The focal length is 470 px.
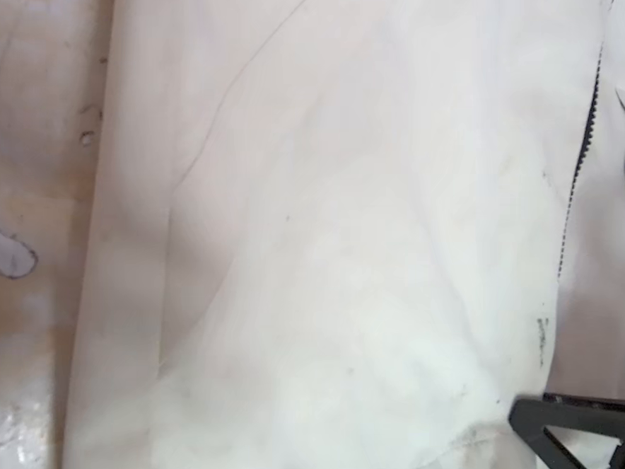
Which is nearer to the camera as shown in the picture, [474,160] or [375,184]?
[375,184]

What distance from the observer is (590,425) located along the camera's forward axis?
9.52 inches

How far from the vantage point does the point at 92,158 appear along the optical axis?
0.118 metres

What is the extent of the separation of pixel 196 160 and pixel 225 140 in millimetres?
10

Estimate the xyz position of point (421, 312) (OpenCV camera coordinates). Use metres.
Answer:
(0.044, 0.030, 0.198)

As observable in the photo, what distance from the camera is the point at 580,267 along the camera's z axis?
31.2cm

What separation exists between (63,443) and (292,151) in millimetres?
99

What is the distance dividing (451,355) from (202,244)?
0.432 feet

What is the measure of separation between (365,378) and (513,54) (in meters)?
0.150

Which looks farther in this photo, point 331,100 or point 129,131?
point 331,100

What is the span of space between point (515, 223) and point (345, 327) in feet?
0.375

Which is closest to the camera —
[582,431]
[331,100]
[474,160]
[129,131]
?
[129,131]

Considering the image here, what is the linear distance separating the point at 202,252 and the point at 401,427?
115 millimetres

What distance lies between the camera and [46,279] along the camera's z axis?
0.114 metres

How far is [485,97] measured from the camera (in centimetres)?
21.0

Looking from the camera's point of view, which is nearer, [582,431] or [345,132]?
[345,132]

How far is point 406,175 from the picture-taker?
0.599 feet

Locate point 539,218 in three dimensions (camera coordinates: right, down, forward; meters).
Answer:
(0.113, -0.007, 0.249)

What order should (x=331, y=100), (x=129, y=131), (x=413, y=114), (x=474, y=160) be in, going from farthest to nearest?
(x=474, y=160)
(x=413, y=114)
(x=331, y=100)
(x=129, y=131)

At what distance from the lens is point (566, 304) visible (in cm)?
30.2

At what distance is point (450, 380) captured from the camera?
21.7cm

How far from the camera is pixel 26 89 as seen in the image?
0.351 ft

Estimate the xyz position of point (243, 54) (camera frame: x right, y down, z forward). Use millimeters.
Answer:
(-20, -48, 134)
